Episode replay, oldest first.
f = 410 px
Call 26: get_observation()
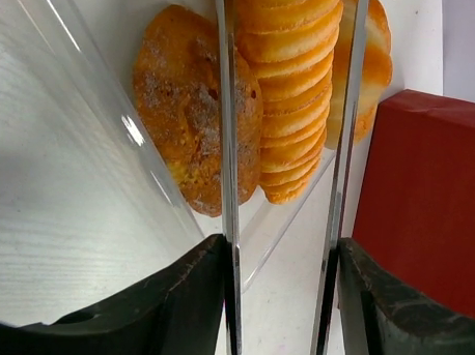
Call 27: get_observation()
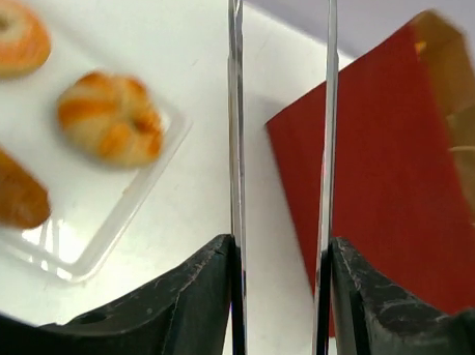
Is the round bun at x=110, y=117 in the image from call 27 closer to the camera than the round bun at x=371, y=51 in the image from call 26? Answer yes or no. No
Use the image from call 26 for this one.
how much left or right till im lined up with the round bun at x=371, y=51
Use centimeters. 5.0 right
